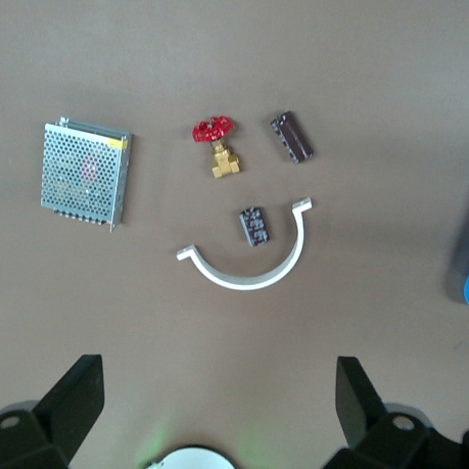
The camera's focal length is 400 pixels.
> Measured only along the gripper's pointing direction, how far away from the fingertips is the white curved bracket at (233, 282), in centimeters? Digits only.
40.2
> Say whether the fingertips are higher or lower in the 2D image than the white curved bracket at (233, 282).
lower
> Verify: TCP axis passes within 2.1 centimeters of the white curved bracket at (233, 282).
nope
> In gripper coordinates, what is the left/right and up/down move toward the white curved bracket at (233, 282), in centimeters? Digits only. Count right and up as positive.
(-0.6, -5.1)
